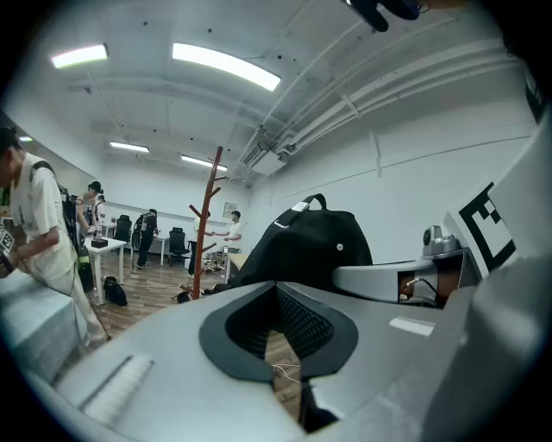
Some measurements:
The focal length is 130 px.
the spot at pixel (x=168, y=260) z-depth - 3.4 m
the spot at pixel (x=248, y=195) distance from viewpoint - 5.4 m
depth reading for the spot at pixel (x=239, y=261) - 2.2 m
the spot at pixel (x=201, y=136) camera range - 2.8 m
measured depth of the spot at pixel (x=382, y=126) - 1.3 m
